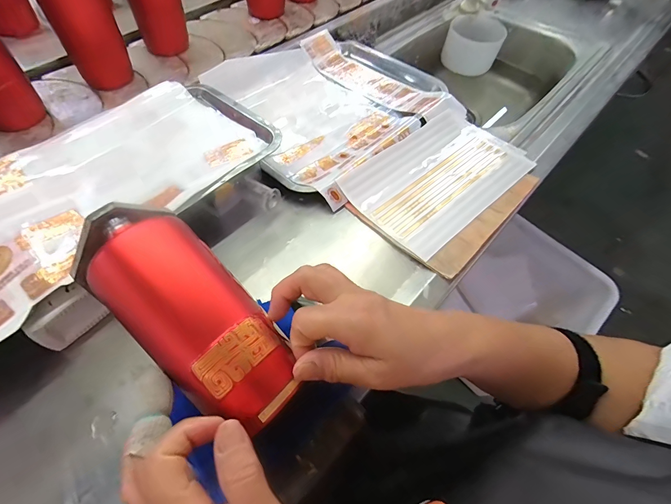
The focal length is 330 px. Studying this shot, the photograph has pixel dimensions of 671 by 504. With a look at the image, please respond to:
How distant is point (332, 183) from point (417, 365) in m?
0.282

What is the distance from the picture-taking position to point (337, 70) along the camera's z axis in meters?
0.612

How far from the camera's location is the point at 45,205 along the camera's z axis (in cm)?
34.4

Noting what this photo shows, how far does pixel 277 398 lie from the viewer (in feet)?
0.710

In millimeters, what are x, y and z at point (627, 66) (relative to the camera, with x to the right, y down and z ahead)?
(520, -331, 632)

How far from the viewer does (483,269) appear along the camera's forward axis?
104.9 centimetres

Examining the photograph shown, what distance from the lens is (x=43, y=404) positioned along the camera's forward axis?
29.8 cm

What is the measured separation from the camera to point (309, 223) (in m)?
0.427

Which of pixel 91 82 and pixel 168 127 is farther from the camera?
pixel 91 82

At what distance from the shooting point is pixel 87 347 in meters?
0.331

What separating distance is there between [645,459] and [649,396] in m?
0.084

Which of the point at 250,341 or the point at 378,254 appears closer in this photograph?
the point at 250,341

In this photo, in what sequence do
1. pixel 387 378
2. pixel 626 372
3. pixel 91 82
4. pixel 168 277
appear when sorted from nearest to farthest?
pixel 387 378, pixel 168 277, pixel 626 372, pixel 91 82

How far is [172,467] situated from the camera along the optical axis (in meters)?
0.173

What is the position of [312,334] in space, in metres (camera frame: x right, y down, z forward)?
(-0.016, 0.055, 0.220)

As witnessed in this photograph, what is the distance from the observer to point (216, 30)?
0.624 metres

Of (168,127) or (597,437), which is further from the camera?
(168,127)

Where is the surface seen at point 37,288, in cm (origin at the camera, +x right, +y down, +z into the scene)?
(-27.3, 3.3, 28.8)

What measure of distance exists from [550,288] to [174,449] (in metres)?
1.090

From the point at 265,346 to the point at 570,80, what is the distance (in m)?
0.713

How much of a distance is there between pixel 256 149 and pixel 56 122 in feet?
1.041

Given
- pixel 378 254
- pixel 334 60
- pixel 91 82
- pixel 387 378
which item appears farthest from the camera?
pixel 334 60

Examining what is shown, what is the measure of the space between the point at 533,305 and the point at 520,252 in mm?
172
